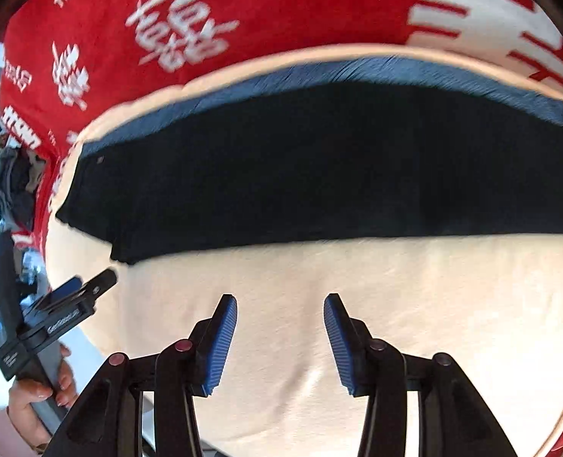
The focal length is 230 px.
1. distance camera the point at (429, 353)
11.3 cm
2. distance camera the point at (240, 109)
19.7 cm
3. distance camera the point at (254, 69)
23.1 cm
